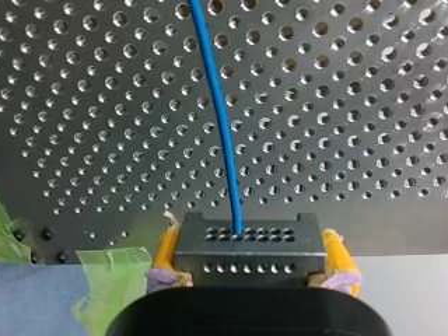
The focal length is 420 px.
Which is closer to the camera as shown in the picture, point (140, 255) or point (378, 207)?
point (378, 207)

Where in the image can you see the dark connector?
[248,245]

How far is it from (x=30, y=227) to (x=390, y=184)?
31.3cm

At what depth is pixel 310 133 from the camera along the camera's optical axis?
296mm

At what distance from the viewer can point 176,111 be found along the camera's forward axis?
29.9 centimetres

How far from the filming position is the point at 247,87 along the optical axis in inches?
11.11

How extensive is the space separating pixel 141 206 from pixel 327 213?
15.5 centimetres

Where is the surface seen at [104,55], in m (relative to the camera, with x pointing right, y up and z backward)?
(-0.079, 0.074, -0.286)

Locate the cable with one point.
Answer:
[220,119]

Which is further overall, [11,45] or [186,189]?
[186,189]

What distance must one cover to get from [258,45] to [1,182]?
0.806 ft

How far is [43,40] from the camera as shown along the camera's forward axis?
282 mm

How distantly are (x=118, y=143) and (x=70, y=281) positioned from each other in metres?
0.253

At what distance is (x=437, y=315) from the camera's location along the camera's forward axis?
0.390m

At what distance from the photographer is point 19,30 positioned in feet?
0.920

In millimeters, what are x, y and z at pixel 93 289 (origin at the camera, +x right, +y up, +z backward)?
(-129, -120, -422)

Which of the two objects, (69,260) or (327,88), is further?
(69,260)

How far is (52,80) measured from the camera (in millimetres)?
298

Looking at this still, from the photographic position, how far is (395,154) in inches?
11.57
